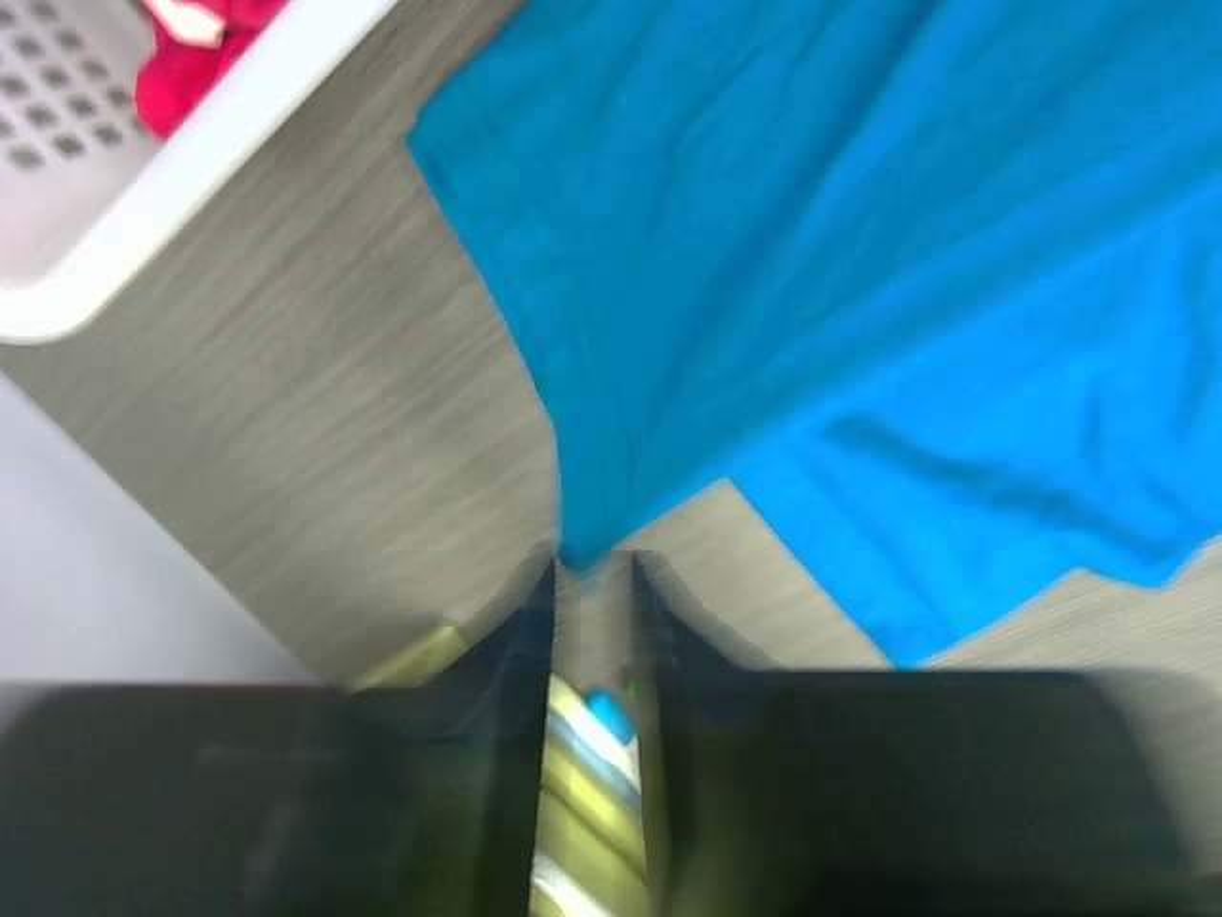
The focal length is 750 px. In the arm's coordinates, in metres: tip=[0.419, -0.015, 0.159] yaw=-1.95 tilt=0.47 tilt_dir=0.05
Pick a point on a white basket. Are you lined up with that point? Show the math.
White basket: at (90, 247)
Where the gripper would land: (675, 353)
Gap right in the picture ≈ -0.132 m
Gap up in the picture ≈ 0.048 m
Picture right, in the arm's axes = (cos(yaw), sin(yaw)) = (cos(-1.95), sin(-1.95)) = (-0.370, -0.929)
Picture up, in the arm's axes = (-sin(yaw), cos(yaw)) = (0.929, -0.370)
Move = gap right × picture right + gap up × picture up = -0.132 × (-0.370, -0.929) + 0.048 × (0.929, -0.370) = (0.093, 0.105) m
Goal = tip + move = (0.419, -0.015) + (0.093, 0.105) = (0.512, 0.090) m
Distance to move = √(0.093² + 0.105²) = 0.140 m
Lined up (within 0.02 m)? 0.140 ≥ 0.02, so no
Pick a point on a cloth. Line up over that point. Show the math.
Cloth: at (875, 258)
Where the gripper would land: (675, 353)
Gap right in the picture ≈ 0.064 m
Gap up in the picture ≈ 0.035 m
Picture right, in the arm's axes = (cos(yaw), sin(yaw)) = (cos(-1.95), sin(-1.95)) = (-0.370, -0.929)
Picture up, in the arm's axes = (-sin(yaw), cos(yaw)) = (0.929, -0.370)
Move = gap right × picture right + gap up × picture up = 0.064 × (-0.370, -0.929) + 0.035 × (0.929, -0.370) = (0.009, -0.072) m
Goal = tip + move = (0.419, -0.015) + (0.009, -0.072) = (0.428, -0.087) m
Distance to move = √(0.009² + (-0.072)²) = 0.073 m
Already lined up (within 0.02 m)? 0.073 ≥ 0.02, so no
